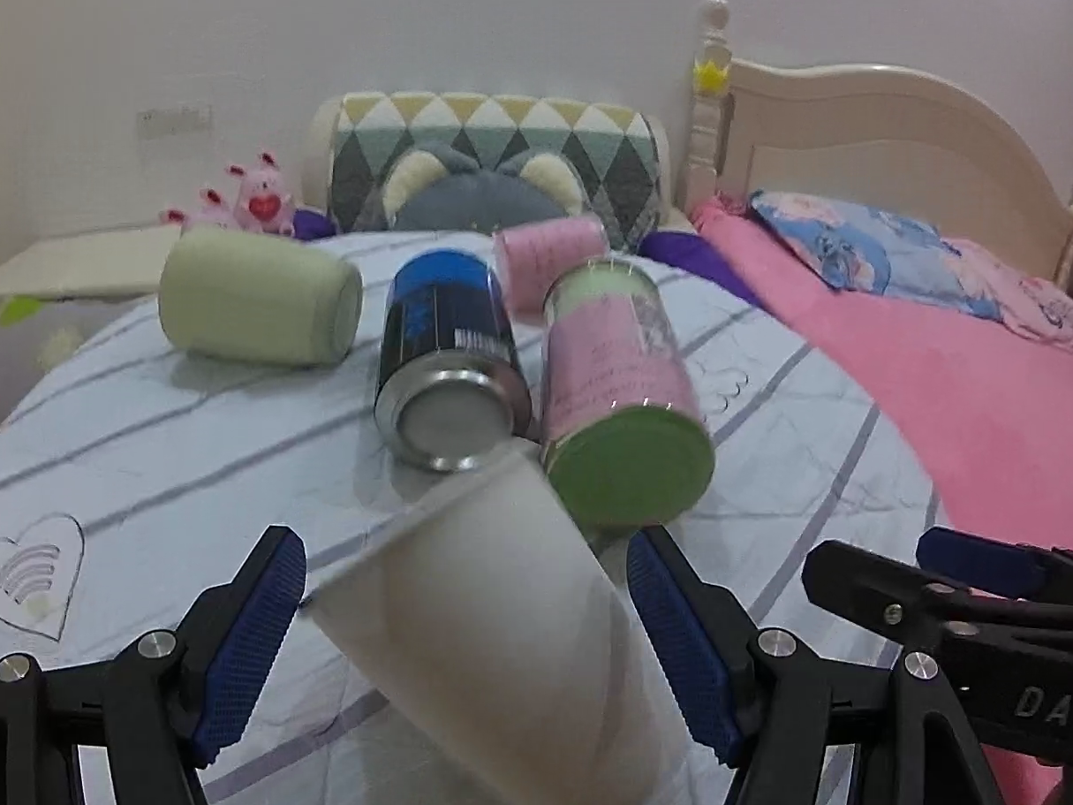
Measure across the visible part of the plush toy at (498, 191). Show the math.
Real size ≈ 36.4 cm
Opposite edges: (384, 187), (585, 195)
Apparent size = sqrt((585 - 384)^2 + (195 - 187)^2) = 201 px
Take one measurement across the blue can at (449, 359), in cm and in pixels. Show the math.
Real size ≈ 5.7 cm
Opposite edges: (379, 378), (514, 343)
Apparent size = sqrt((514 - 379)^2 + (378 - 343)^2) = 139 px
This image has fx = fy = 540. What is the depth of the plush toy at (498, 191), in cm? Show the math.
Depth = focal length * real size / apparent size = 540 * 36.4 / 201 = 97.8 cm
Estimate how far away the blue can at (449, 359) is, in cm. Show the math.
Depth = focal length * real size / apparent size = 540 * 5.7 / 139 = 22.1 cm
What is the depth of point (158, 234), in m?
1.266
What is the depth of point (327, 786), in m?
0.120
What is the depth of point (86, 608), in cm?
15.7
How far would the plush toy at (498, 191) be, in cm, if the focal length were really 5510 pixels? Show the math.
Depth = focal length * real size / apparent size = 5510 * 36.4 / 201 = 997.8 cm
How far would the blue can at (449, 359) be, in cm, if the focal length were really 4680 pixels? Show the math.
Depth = focal length * real size / apparent size = 4680 * 5.7 / 139 = 191.9 cm
